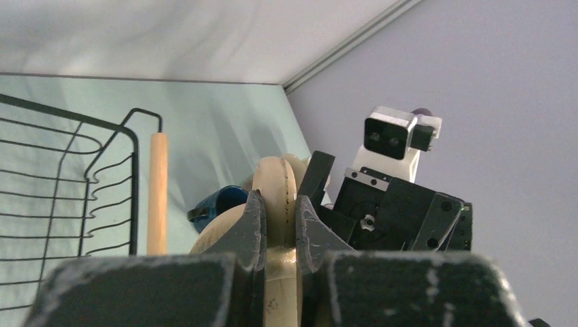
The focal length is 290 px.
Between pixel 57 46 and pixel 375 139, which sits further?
pixel 57 46

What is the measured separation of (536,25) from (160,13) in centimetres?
71.2

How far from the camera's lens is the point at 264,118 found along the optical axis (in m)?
0.811

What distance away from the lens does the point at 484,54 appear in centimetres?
64.5

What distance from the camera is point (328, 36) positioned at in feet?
2.426

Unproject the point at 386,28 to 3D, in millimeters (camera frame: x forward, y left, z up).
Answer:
(757, -248, 353)

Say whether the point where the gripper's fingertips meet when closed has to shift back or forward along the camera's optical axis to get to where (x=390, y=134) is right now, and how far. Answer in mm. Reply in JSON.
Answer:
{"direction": "forward", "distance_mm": 113}

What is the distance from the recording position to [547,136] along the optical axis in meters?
0.609

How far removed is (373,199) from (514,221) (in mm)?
596

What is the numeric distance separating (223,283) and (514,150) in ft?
2.615

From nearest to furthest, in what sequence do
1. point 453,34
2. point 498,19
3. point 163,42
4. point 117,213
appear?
point 117,213, point 163,42, point 498,19, point 453,34

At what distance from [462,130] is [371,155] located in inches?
21.11

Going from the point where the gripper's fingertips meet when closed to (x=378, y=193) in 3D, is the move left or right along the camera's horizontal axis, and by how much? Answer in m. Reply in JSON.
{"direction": "right", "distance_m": 0.085}

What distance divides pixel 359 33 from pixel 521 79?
0.385m

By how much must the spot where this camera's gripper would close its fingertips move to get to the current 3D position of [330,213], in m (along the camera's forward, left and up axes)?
(0.134, -0.040, -0.029)

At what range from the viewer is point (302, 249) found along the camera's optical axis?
3.06 inches

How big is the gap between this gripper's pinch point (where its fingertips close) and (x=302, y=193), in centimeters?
12.1

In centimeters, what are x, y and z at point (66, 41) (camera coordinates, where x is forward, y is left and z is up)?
(40.9, 31.6, 17.3)

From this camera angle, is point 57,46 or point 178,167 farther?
point 178,167

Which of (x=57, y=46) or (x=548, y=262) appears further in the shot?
(x=548, y=262)

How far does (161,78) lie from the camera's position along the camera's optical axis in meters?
0.607

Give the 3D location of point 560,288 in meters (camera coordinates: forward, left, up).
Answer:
(0.646, -0.599, -0.275)

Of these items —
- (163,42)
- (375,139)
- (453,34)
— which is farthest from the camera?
(453,34)

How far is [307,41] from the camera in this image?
28.26 inches

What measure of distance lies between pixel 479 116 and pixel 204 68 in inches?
25.07

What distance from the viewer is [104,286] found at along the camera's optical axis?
0.106 ft

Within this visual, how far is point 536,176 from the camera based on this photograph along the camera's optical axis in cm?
63.2
